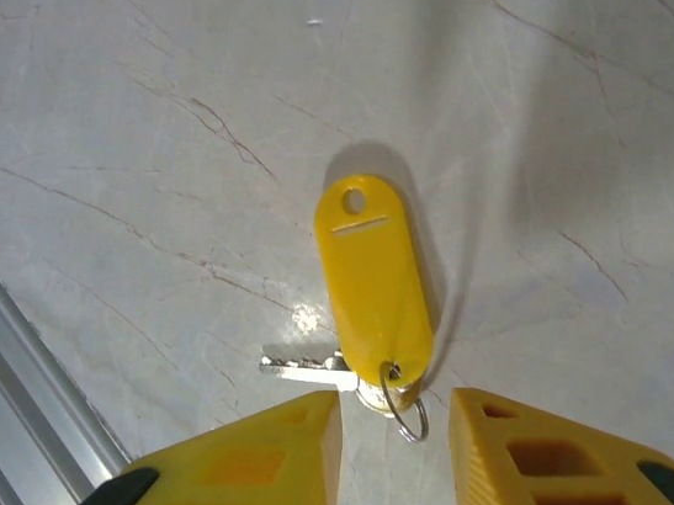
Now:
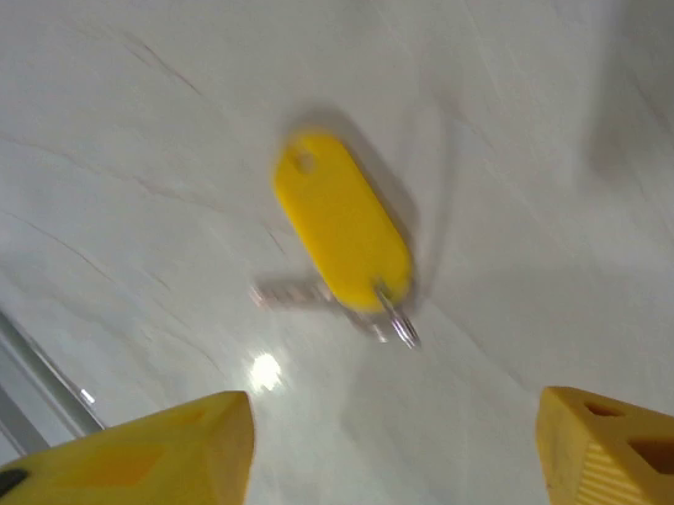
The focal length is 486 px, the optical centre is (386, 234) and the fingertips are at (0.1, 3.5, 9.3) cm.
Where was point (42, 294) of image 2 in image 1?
[105, 367]
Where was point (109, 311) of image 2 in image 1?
[173, 398]
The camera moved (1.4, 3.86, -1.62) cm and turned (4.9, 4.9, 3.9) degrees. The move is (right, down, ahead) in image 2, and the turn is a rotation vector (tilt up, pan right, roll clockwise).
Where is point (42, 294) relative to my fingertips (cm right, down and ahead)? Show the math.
Match in image 1: (105, 367)
Lens distortion: small
With the camera's turn undone = (105, 367) rotated by (-4.9, -4.9, -3.9) degrees = (49, 444)
Parallax in y = 444 - 294 = 150 px
Pixels from centre = 444 - 234 = 210 px
Depth = (focal length * move down - pixels from centre * move ahead) / parallax = (486 * 3.86 - 210 * (-1.62)) / 150 = (1875.96 - (-340.2)) / 150 = 2216.16 / 150 = 14.8 cm
Right of the camera = (x - centre x) * depth / focal length = (42 - 386) * 14.8 / 486 = -10.5 cm
Down from the camera = (y - centre y) * depth / focal length = (294 - 234) * 14.8 / 486 = 1.8 cm
Offset = (right, down, depth) - fingertips = (-10.5, 1.8, 14.8) - (0.1, 3.5, 9.3) = (-10.6, -1.7, 5.5) cm
Between the fingers? no
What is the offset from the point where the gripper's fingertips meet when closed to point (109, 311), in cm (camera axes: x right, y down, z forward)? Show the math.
Match in image 1: (173, 398)
Lens distortion: small
With the camera's turn undone = (173, 398) rotated by (-4.9, -4.9, -3.9) degrees = (127, 471)
Parallax in y = 471 - 311 = 160 px
Pixels from centre = 471 - 234 = 237 px
Depth = (focal length * move down - pixels from centre * move ahead) / parallax = (486 * 3.86 - 237 * (-1.62)) / 160 = (1875.96 - (-383.94)) / 160 = 2259.9 / 160 = 14.1 cm
Right of the camera = (x - centre x) * depth / focal length = (109 - 386) * 14.1 / 486 = -8.0 cm
Down from the camera = (y - centre y) * depth / focal length = (311 - 234) * 14.1 / 486 = 2.2 cm
Offset = (right, down, depth) - fingertips = (-8.0, 2.2, 14.1) - (0.1, 3.5, 9.3) = (-8.1, -1.3, 4.8) cm
Between the fingers? no
